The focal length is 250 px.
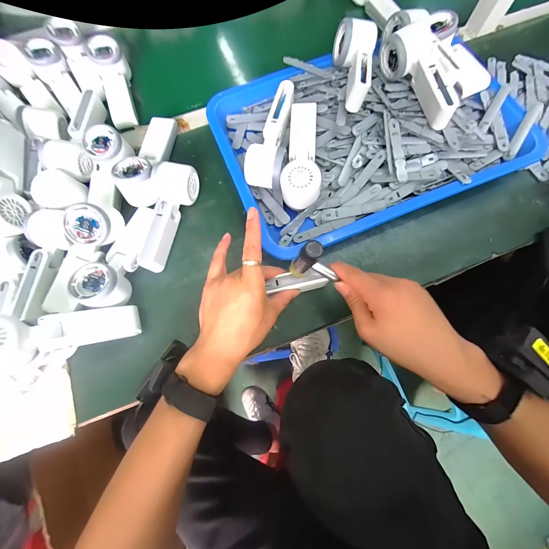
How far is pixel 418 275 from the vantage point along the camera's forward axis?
0.36 meters

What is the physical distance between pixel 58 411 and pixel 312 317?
360 millimetres

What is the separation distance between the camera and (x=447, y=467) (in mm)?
959

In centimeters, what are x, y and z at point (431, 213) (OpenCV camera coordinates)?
(25.4, -10.0, 40.0)

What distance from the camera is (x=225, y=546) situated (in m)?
0.39

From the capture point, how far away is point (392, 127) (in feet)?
1.19

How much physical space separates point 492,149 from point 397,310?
375 millimetres

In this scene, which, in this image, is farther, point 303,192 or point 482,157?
point 482,157

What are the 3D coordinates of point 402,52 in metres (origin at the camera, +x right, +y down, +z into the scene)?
(0.189, -0.326, 0.363)

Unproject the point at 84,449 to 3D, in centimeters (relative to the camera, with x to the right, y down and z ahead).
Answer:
(-54.5, 50.1, 70.7)

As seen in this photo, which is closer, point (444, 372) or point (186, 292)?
point (444, 372)

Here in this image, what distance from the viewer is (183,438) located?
22.5 cm

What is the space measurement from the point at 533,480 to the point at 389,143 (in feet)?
1.41

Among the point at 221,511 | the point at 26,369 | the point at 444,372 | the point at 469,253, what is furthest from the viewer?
the point at 221,511

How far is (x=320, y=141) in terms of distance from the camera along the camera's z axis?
398mm

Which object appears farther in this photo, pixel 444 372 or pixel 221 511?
pixel 221 511

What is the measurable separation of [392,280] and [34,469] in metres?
0.88

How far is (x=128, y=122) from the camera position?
448 millimetres

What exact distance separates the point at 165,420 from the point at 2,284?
0.30 metres

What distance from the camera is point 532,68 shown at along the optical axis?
1.520 feet

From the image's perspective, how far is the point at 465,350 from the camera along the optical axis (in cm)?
23.5

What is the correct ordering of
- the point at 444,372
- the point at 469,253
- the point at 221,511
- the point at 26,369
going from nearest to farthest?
1. the point at 444,372
2. the point at 26,369
3. the point at 469,253
4. the point at 221,511

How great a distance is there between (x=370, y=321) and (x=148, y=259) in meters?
0.29
